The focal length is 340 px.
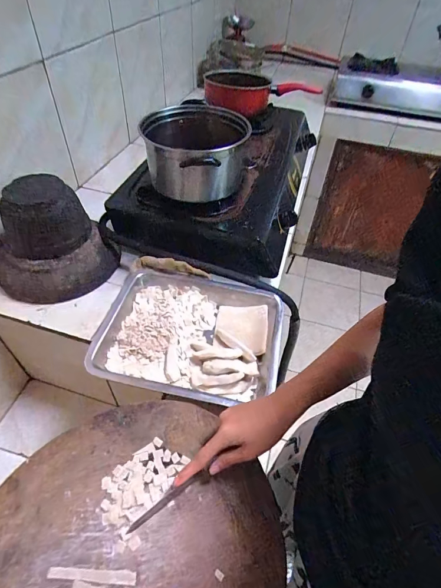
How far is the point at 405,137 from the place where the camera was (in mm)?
1542

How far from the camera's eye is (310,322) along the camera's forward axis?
176.9cm

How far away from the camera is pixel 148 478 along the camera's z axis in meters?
0.415

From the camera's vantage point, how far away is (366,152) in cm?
160.0

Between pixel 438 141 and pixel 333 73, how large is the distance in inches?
26.58

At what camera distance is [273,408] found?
398 mm

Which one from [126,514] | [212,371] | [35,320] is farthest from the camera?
[35,320]

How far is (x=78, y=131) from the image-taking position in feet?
3.122

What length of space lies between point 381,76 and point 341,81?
0.608ft

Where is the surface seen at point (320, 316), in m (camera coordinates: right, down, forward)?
(0.529, 0.117, 1.793)

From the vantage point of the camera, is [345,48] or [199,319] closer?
[199,319]

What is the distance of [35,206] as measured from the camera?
0.608m

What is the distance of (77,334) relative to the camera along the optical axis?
2.047 feet

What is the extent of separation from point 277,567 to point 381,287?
180.4 cm

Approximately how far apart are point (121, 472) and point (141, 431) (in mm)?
53

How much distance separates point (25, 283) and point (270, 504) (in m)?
0.566

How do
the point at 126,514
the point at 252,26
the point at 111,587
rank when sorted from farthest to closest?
the point at 252,26 > the point at 126,514 > the point at 111,587

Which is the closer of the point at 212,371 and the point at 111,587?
the point at 111,587

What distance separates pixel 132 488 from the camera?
0.407 m

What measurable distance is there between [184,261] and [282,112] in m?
0.719

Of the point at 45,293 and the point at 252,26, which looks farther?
the point at 252,26

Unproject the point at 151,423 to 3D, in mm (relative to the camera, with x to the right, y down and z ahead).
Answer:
(-94, 176, 462)

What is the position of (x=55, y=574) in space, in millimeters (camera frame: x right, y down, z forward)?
(-172, 293, 354)
